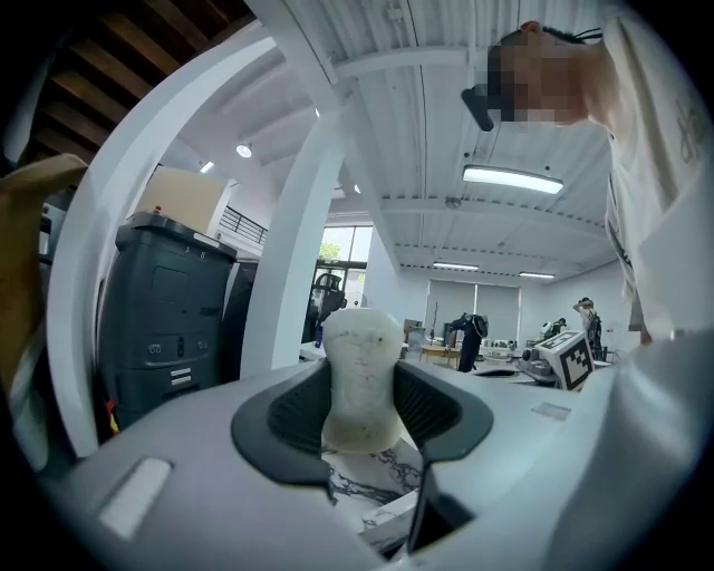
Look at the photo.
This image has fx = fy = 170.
<question>Could you check if point [339, 166] is closer to the camera than 0.5m?</question>
<answer>no</answer>
<question>Find which of point [475, 197] and the soap at [360, 355] lies farther from the camera.</question>
<answer>point [475, 197]</answer>
<question>Which would the camera see as farther away: point [414, 139] or point [360, 258]?</question>
<answer>point [360, 258]</answer>
<question>How far into the scene is point [422, 292], counting from the camera (metres)? Leave out the unit.</question>
<answer>5.20</answer>
